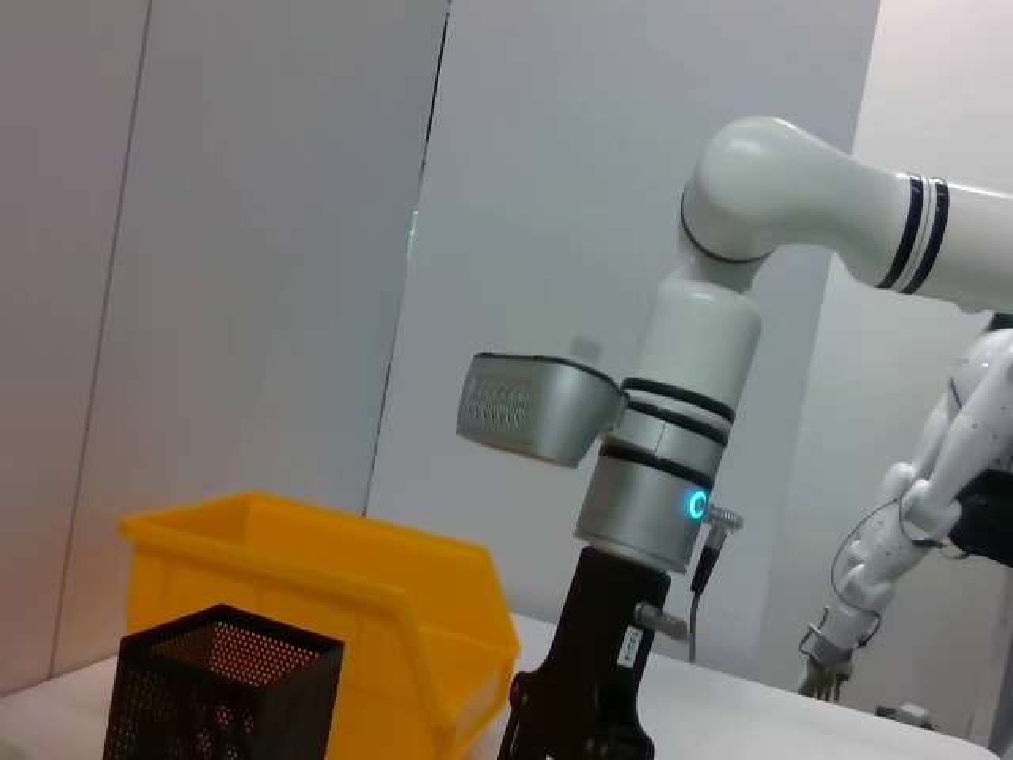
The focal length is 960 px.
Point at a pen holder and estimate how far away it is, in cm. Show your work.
Pixel: (216, 687)
Edges: (114, 682), (339, 682)
Span in pixels = 339 - 114 = 225 px
Physical span ≈ 9.6 cm
Distance = focal length * physical span / span in pixels = 960 * 9.6 / 225 = 41.0 cm
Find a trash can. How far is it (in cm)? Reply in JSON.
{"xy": [315, 594], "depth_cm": 52.3}
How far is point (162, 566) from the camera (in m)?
0.553
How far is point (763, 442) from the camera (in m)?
0.887
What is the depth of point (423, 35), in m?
0.909
